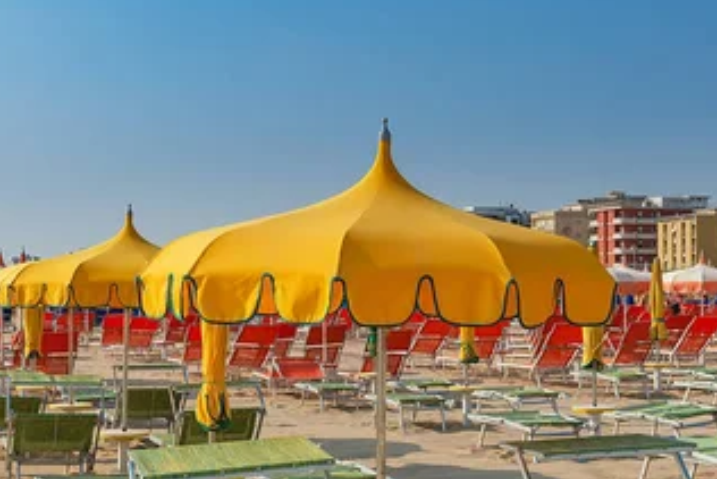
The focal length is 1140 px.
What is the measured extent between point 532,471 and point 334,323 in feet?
31.4

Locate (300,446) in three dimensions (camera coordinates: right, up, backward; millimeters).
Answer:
(-297, -1063, -5822)

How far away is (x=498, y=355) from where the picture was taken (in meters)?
19.4

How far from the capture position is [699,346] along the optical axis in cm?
1706

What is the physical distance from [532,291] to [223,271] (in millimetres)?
1246

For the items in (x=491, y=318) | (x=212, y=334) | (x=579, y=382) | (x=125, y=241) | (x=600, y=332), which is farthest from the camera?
(x=579, y=382)

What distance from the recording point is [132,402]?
10.0m

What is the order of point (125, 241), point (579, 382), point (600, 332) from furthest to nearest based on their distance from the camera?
point (579, 382), point (600, 332), point (125, 241)

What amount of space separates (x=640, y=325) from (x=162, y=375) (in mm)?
7759

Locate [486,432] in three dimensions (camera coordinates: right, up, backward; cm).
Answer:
(136, -205, -1199)

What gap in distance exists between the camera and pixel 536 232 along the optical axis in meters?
4.97

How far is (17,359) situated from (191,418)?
8755 millimetres

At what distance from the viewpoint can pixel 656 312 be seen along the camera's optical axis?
1840 cm

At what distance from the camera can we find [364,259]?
439 cm

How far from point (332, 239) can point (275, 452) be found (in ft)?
5.23

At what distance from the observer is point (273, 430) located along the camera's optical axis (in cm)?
1236

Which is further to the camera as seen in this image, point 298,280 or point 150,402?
point 150,402

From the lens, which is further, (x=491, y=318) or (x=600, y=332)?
(x=600, y=332)

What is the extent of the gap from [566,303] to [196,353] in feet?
43.5

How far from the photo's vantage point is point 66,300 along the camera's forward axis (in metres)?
9.29

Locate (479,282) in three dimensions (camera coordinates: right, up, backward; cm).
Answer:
(47, -17, -440)

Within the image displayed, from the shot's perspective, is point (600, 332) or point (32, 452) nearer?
point (32, 452)

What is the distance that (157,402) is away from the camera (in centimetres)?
1000
